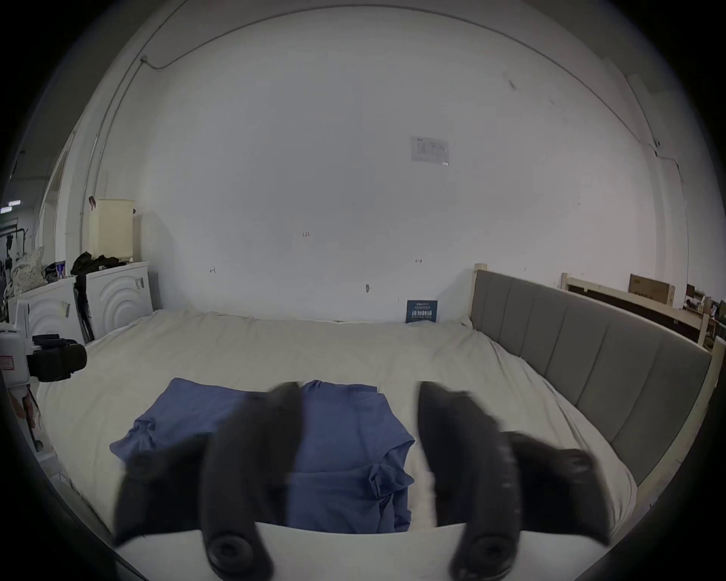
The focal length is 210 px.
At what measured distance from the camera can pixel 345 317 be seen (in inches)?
47.23

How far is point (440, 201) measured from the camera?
1068 mm

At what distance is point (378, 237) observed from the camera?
1112 millimetres

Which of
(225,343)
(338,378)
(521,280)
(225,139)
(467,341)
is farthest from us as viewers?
(225,139)

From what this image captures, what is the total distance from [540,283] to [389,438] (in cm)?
145.2

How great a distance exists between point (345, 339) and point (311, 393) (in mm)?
410

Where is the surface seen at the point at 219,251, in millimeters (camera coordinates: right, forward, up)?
(-886, 1118, 243)

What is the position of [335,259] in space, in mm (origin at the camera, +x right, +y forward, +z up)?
(-147, 1136, 169)

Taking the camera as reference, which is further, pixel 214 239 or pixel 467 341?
pixel 214 239

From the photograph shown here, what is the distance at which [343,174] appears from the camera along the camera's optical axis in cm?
103.9

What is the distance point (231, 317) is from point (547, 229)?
6.868 ft

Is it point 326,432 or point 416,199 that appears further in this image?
point 416,199

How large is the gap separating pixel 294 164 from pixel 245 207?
1.223 ft

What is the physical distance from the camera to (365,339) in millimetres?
903

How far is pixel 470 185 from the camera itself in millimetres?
1045

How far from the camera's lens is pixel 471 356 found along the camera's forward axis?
711 millimetres

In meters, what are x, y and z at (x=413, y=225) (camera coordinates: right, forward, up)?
(0.268, 1.098, 0.352)

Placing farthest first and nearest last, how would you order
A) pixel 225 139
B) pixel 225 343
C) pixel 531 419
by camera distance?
pixel 225 139 > pixel 225 343 > pixel 531 419

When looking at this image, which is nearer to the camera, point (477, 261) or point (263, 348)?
point (263, 348)

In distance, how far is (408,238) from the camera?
1.112m

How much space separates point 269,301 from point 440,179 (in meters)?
1.194

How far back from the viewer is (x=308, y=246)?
112.0 centimetres

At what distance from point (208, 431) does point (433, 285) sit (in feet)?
3.845
